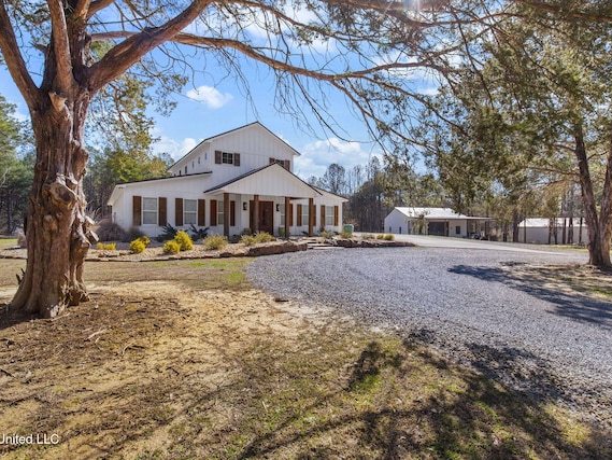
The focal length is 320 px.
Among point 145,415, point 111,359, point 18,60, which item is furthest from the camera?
point 18,60

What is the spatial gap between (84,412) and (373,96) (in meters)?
5.33

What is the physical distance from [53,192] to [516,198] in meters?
11.3

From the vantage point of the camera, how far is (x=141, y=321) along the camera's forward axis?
156 inches

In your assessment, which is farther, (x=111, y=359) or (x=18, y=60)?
(x=18, y=60)

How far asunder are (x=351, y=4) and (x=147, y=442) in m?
4.65

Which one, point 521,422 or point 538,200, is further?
point 538,200

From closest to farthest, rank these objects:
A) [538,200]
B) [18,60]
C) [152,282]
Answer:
[18,60] < [152,282] < [538,200]

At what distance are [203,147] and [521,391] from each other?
19.9m

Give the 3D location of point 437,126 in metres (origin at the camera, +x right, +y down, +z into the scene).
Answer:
(2.04, -1.61, 4.96)

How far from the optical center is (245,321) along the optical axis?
13.6 feet

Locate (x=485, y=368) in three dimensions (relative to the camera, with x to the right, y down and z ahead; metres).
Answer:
(1.68, 1.30, 2.97)

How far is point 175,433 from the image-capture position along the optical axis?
1953 millimetres

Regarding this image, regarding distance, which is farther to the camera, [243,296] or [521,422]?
[243,296]

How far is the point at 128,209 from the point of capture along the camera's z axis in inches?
637

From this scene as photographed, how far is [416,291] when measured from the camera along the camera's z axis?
6410 millimetres

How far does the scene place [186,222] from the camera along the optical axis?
58.3 ft

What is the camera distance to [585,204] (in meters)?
10.9

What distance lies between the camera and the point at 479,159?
4.29 meters

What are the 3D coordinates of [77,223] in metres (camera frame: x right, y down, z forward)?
(-2.94, -0.08, 4.15)

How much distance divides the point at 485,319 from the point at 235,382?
3764 mm

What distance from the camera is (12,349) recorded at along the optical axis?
3.07 m

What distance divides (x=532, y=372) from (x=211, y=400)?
113 inches
